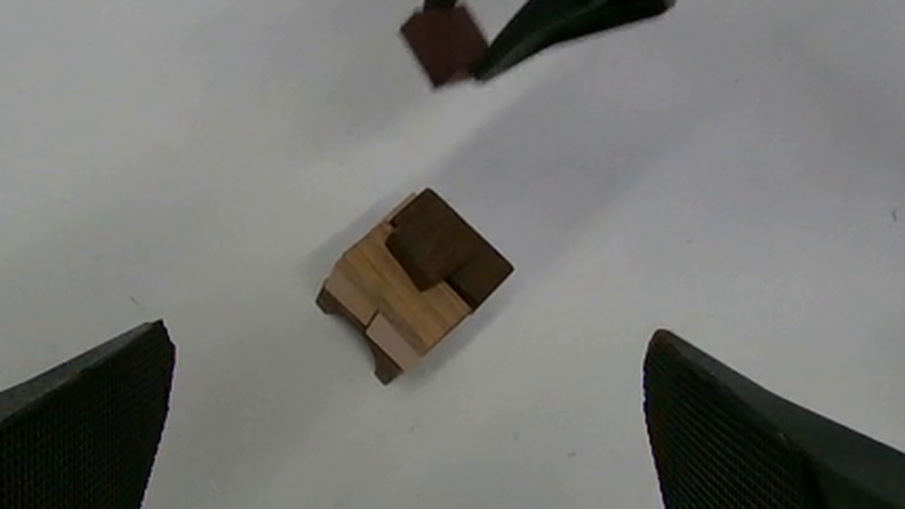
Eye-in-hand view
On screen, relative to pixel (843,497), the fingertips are higher.
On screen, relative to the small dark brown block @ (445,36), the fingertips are lower.
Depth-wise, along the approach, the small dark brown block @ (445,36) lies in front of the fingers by 0.182 metres.
